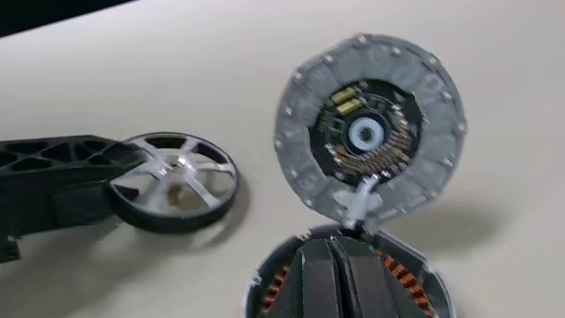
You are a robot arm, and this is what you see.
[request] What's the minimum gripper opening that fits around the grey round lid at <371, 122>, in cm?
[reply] About 8.9 cm.
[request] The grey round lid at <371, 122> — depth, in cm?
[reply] About 18.7 cm.
